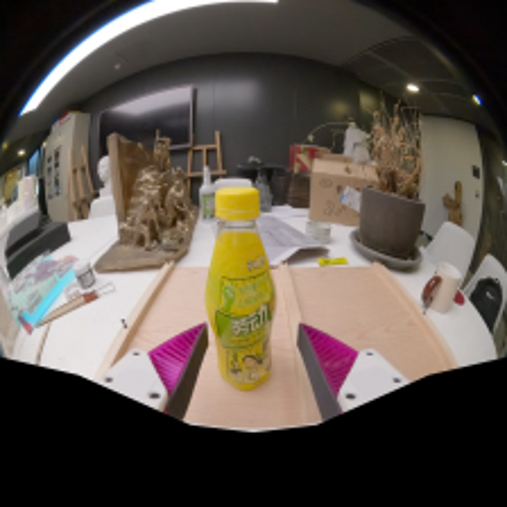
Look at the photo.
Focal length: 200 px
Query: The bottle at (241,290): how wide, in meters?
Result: 0.051 m.
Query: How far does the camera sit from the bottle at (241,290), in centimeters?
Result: 14.2 cm.
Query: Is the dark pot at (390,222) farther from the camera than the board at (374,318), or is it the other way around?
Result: The dark pot.
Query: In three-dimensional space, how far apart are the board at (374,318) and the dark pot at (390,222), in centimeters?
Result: 27.7 cm.
